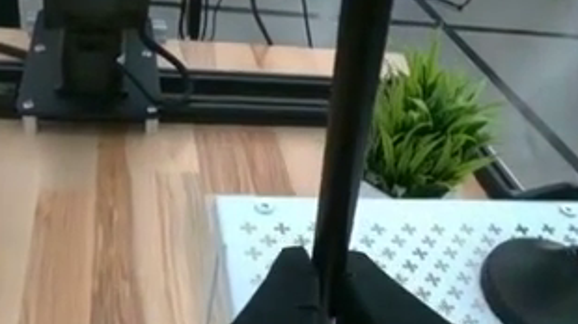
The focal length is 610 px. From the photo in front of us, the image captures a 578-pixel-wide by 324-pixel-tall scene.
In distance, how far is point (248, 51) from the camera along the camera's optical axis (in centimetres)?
71.4

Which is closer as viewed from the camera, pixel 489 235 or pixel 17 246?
pixel 489 235

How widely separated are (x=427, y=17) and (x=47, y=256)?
10.267ft

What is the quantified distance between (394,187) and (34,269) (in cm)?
25.0

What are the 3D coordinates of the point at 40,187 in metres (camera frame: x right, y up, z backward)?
(-0.196, -0.020, -0.472)

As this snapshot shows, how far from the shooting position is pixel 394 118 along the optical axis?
407 mm

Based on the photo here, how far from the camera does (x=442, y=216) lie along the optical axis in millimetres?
309

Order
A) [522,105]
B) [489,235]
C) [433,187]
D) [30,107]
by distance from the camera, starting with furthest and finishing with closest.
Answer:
[522,105] > [30,107] > [433,187] > [489,235]

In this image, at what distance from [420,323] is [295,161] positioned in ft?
1.617

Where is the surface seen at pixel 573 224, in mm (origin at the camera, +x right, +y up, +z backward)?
(151, -33, -327)

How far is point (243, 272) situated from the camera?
9.94 inches

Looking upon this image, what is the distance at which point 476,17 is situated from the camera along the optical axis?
337.3cm

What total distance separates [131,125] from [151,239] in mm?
150

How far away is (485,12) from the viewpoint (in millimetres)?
3476

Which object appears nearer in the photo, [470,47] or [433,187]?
[433,187]

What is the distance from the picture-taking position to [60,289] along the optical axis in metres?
0.396

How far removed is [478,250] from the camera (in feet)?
0.964

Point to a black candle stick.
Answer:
(364,40)
